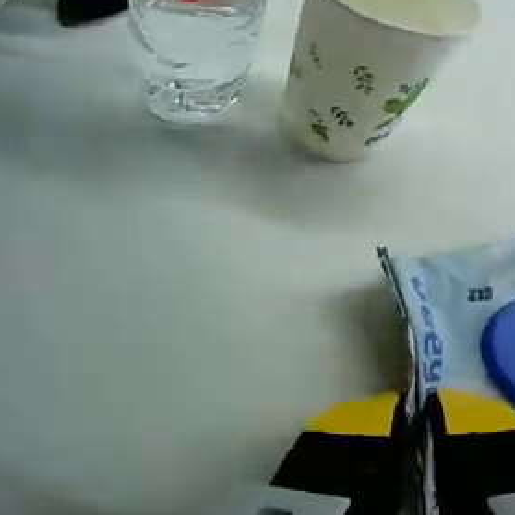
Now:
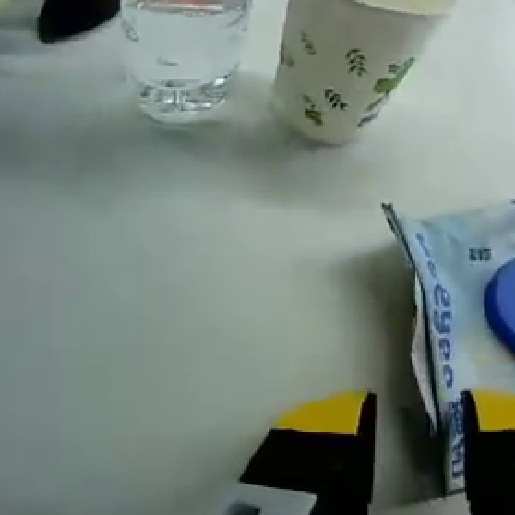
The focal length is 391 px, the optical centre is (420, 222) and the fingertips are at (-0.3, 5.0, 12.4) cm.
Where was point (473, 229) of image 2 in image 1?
[474, 268]
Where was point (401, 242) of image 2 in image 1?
[394, 288]
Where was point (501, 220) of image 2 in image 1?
[505, 257]
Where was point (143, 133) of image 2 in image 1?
[148, 131]
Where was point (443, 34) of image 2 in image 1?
[462, 55]
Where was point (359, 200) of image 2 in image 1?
[361, 223]
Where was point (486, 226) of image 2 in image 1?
[489, 264]
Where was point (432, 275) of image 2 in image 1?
[425, 322]
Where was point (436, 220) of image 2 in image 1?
[436, 258]
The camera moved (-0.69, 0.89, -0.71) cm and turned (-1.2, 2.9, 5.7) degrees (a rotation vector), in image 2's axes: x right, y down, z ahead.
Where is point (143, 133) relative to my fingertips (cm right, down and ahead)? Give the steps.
Match in image 1: (148, 131)
Lens distortion: large, but it mostly cancels out here
Without the rotation = (148, 131) rotated by (1.2, -2.9, -5.7) degrees = (108, 148)
Disparity in x = 108 − 143 = -35 px
Pixels from centre = 108 − 420 = -312 px
Depth = (focal length × move right − pixels from centre × move ahead) / disparity = (391 × (-0.69) − (-312) × (-0.71)) / (-35) = (-269.79 − 221.52) / (-35) = -491.31 / (-35) = 14.0 cm
Right of the camera ≈ -12.5 cm
Down from the camera ≈ -4.0 cm
From the fingertips = (right, down, depth) − fingertips = (-12.5, -4.0, 14.0) − (-0.3, 5.0, 12.4) = (-12.2, -9.0, 1.6) cm
Between the fingers? no
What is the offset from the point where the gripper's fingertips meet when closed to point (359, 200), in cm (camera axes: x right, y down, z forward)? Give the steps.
Match in image 1: (361, 223)
Lens distortion: small
Without the rotation = (361, 223) rotated by (1.2, -2.9, -5.7) degrees = (341, 222)
Disparity in y = 222 − 200 = 22 px
Pixels from centre = 222 − 222 = 0 px
Depth = (focal length × move down − pixels from centre × move ahead) / disparity = (391 × 0.89 − 0 × (-0.71)) / 22 = (347.99 − 0) / 22 = 347.99 / 22 = 15.8 cm
Right of the camera = (x − centre x) × depth / focal length = (359 − 420) × 15.8 / 391 = -2.5 cm
Down from the camera = (y − centre y) × depth / focal length = (200 − 222) × 15.8 / 391 = -0.9 cm
From the fingertips = (right, down, depth) − fingertips = (-2.5, -0.9, 15.8) − (-0.3, 5.0, 12.4) = (-2.2, -5.9, 3.4) cm
Between the fingers? no
